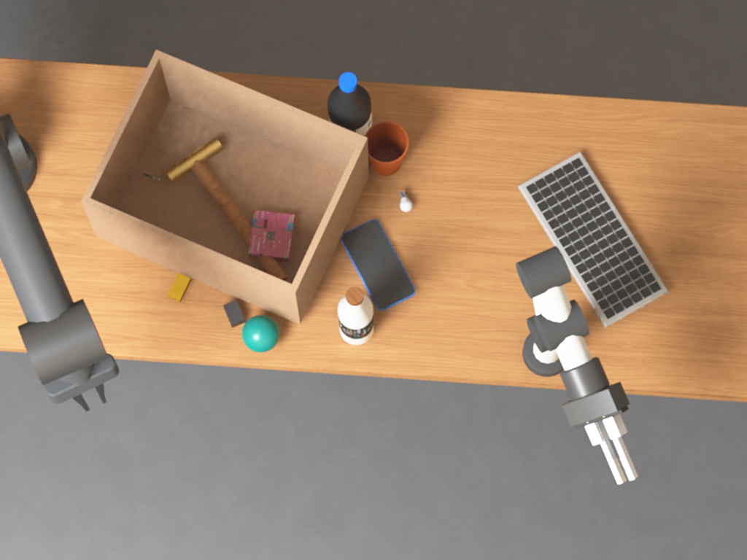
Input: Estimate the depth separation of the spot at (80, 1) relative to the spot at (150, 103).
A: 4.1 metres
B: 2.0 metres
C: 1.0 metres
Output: C
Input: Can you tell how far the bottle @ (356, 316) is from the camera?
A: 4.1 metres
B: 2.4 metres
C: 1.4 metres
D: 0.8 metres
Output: A
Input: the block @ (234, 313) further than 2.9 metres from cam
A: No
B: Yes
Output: B
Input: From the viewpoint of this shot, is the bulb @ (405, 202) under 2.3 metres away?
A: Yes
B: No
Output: B
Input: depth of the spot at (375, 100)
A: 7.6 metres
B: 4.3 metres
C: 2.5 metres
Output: B
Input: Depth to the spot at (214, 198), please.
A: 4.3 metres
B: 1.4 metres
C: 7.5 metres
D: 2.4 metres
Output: A
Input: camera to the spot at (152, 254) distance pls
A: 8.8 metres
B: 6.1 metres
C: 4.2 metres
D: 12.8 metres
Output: C
